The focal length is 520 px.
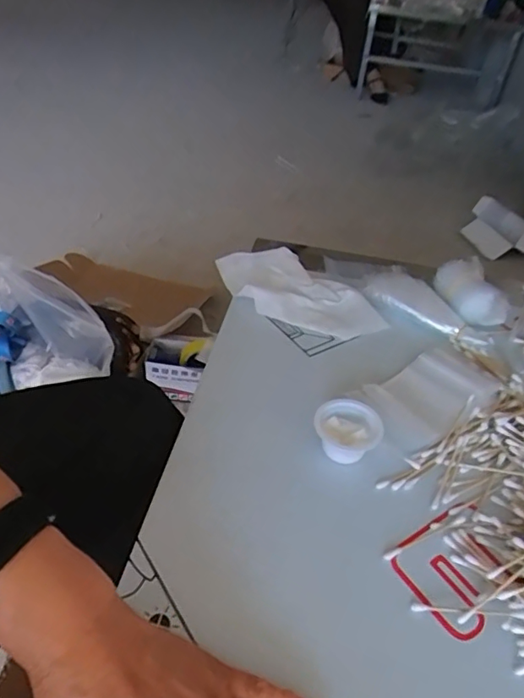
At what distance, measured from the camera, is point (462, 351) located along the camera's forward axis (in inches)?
21.47

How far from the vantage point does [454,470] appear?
0.42 metres

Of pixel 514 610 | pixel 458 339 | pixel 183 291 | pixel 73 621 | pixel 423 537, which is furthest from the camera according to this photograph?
pixel 183 291

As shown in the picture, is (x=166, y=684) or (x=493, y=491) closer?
(x=166, y=684)

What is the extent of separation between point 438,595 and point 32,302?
2.378 feet

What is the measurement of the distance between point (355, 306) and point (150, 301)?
0.88 metres

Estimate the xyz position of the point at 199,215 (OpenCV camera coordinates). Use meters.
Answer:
(-0.203, -0.438, 1.714)

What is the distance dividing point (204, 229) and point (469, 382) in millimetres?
1314

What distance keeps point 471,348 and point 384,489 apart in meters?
0.21

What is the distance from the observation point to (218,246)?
5.226 feet

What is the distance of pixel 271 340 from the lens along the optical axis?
54.4cm

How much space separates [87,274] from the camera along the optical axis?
1388mm

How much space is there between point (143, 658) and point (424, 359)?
0.36 metres

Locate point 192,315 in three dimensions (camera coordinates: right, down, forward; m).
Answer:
(-0.152, -0.073, 1.145)

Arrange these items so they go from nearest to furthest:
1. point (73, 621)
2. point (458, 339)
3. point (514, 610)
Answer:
point (73, 621) → point (514, 610) → point (458, 339)

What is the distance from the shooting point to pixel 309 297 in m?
0.57

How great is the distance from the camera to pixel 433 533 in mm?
382

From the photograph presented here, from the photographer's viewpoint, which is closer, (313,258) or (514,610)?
(514,610)

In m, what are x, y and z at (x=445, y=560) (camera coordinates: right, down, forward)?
(0.128, 0.148, 0.366)

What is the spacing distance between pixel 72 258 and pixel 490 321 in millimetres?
1100

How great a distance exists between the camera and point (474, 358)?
0.54 metres

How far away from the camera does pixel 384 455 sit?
0.42 meters

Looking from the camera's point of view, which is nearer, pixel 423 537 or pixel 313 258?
pixel 423 537
